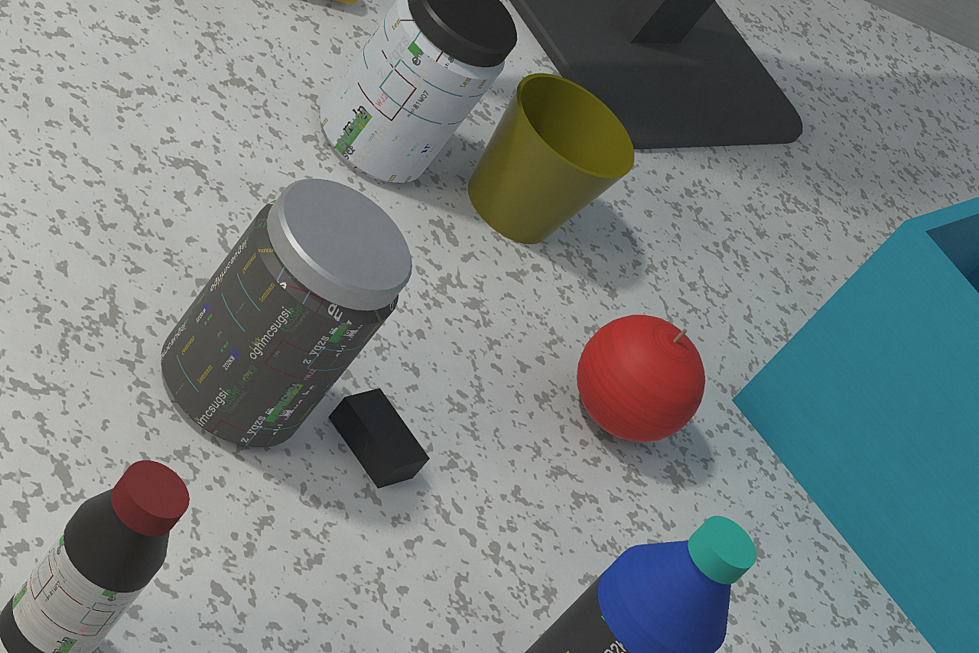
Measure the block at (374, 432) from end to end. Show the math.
Actual size ≈ 5.3 cm
Endpoints: (349, 396), (407, 479)
Size in the image = √((407 - 349)² + (479 - 396)²) = 101 px
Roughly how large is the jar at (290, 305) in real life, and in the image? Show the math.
Actual size ≈ 14.1 cm
Endpoints: (196, 423), (373, 202)
Size in the image = √((373 - 196)² + (423 - 202)²) = 283 px
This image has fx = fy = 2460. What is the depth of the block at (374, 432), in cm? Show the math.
Distance from the camera = focal length × actual size / size in the image = 2460 × 5.3 / 101 = 129.1 cm
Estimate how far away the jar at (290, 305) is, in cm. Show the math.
Distance from the camera = focal length × actual size / size in the image = 2460 × 14.1 / 283 = 122.6 cm
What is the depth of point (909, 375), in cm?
143.5
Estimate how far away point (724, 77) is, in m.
1.76
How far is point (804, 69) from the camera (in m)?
1.86
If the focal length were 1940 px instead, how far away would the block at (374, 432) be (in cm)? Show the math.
Distance from the camera = focal length × actual size / size in the image = 1940 × 5.3 / 101 = 101.8 cm
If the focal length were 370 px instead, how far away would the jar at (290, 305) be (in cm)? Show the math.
Distance from the camera = focal length × actual size / size in the image = 370 × 14.1 / 283 = 18.4 cm
